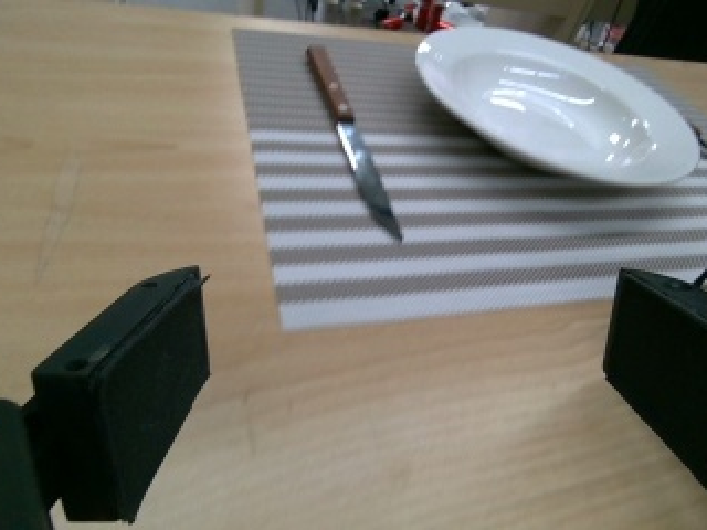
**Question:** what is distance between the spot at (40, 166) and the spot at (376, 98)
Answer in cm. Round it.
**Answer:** 22

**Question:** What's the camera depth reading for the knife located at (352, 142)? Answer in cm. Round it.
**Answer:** 31

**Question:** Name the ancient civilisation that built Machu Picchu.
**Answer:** The Inca

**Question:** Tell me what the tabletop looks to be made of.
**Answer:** The tabletop looks like light-coloured wood or a wood-effect laminate.

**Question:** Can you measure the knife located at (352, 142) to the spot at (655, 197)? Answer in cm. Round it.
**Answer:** 22

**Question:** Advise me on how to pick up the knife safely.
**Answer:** Grip the handle, avoiding the blade.

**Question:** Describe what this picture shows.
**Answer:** A knife with a brown handle and a shiny white dish rest on a striped grey and white placemat on a light wooden table, with two black gripper jaws in the foreground.

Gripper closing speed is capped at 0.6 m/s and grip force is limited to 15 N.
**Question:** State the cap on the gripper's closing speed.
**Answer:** The gripper's closing speed is capped at 0.6 m/s.

